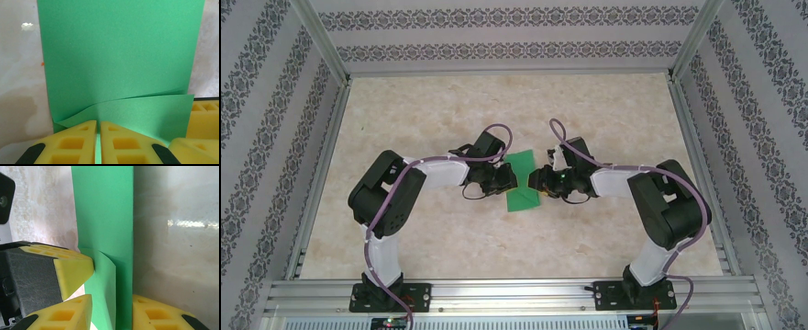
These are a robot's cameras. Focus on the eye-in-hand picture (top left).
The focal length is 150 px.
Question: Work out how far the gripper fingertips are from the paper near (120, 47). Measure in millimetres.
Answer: 50 millimeters away.

